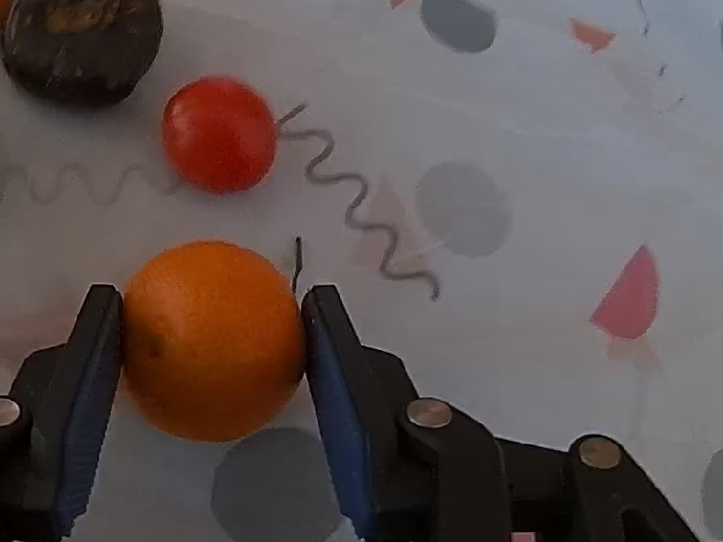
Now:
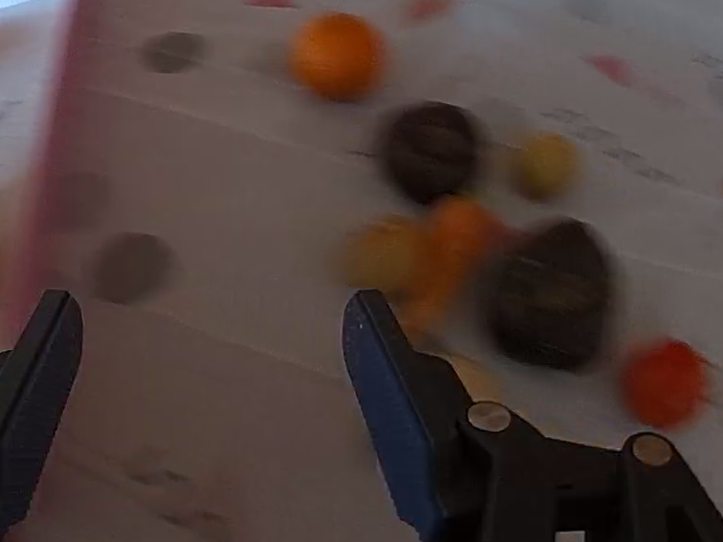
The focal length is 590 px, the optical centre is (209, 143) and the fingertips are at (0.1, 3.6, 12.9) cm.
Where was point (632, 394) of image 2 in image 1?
[172, 141]
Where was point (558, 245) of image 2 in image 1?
out of view
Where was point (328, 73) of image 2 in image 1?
out of view
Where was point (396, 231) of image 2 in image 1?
out of view
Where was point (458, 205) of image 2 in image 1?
out of view
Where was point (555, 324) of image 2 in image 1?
[56, 47]
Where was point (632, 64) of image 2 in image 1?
out of view
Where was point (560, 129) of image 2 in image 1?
out of view
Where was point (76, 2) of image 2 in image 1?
out of view
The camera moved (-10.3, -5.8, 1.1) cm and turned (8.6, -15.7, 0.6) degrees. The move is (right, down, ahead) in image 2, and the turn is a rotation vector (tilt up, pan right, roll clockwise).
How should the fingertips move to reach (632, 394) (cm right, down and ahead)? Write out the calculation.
Same point in image 1: (172, 141)
Lens distortion: too large to triangulate
Depth by eye ≈ 13.8 cm
Right of the camera ≈ 13.3 cm
Down from the camera ≈ 7.9 cm
Offset = (right, down, depth) - fingertips = (13.3, 7.9, 13.8) - (0.1, 3.6, 12.9) = (13.2, 4.3, 0.9) cm
Between the fingers? no
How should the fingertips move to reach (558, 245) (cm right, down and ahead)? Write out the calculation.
Same point in image 1: out of view, so can't triangulate
Depth by eye ≈ 16.2 cm
Right of the camera ≈ 11.1 cm
Down from the camera ≈ 3.2 cm
Offset = (right, down, depth) - fingertips = (11.1, 3.2, 16.2) - (0.1, 3.6, 12.9) = (11.0, -0.4, 3.3) cm
Between the fingers? no
